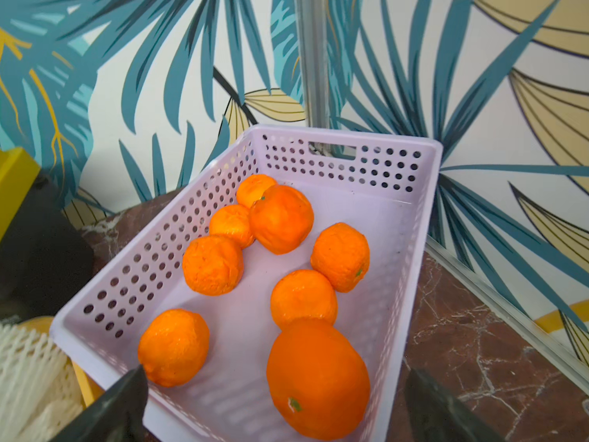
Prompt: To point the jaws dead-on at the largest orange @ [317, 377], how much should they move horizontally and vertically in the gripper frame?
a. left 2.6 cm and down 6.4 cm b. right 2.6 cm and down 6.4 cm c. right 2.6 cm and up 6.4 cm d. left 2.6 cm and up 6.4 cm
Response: b.

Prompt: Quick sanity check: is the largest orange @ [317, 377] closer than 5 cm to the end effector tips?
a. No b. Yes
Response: a.

